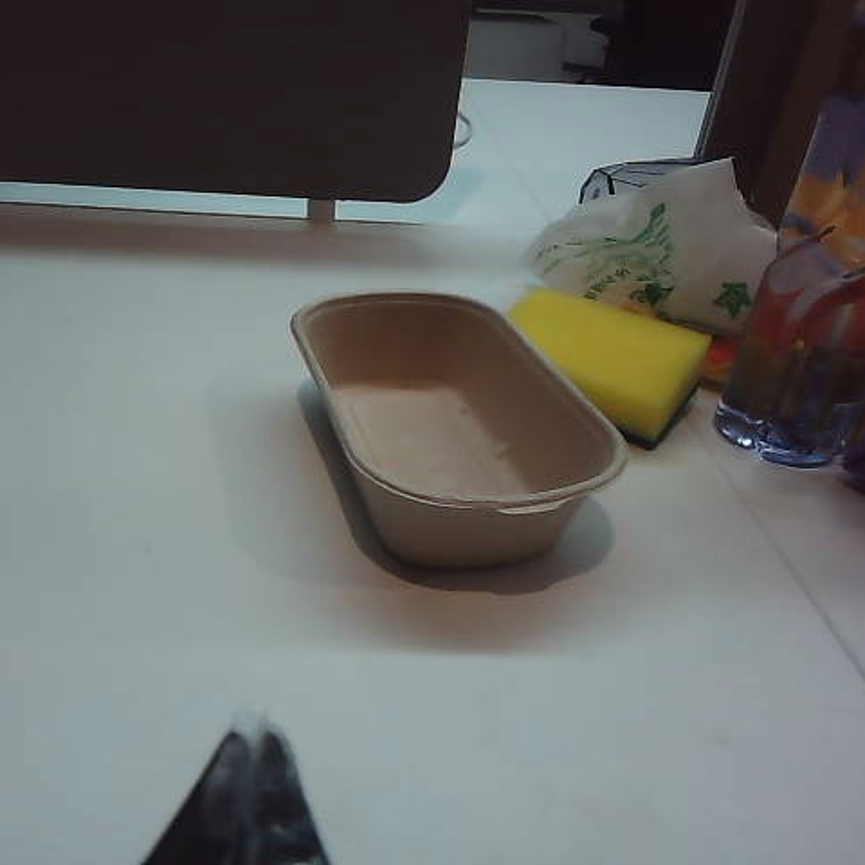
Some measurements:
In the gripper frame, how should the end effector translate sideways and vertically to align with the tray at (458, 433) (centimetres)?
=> 7.0 centimeters to the right, 13.2 centimeters down.
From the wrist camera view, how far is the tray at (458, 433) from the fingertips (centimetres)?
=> 32.2 centimeters.
